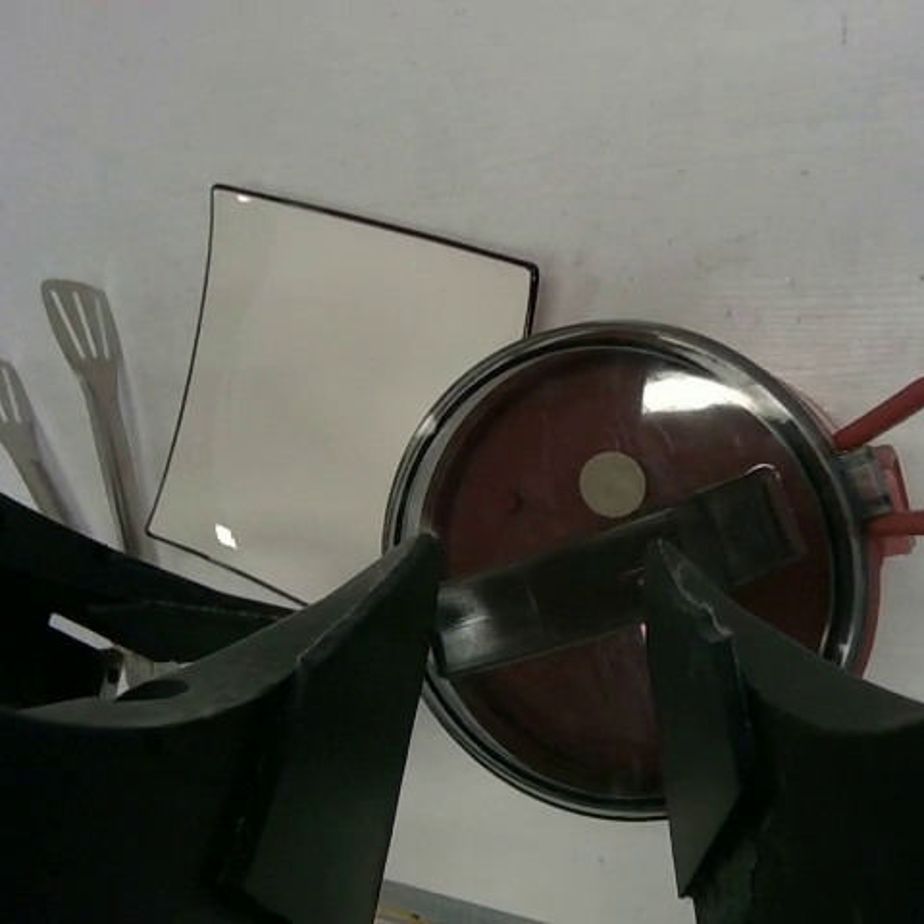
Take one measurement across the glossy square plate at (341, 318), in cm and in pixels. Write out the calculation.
Real size ~ 21.6 cm
Opposite edges: (290, 594), (379, 224)
Size in pixels = sqrt((379 - 290)**2 + (594 - 224)**2) = 381 px
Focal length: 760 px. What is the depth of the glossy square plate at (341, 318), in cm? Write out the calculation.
Depth = focal length * real size / size in pixels = 760 * 21.6 / 381 = 43.1 cm
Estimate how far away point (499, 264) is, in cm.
36.7
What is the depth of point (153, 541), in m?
0.488
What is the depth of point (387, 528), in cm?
24.1
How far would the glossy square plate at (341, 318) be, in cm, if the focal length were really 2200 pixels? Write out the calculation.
Depth = focal length * real size / size in pixels = 2200 * 21.6 / 381 = 124.7 cm
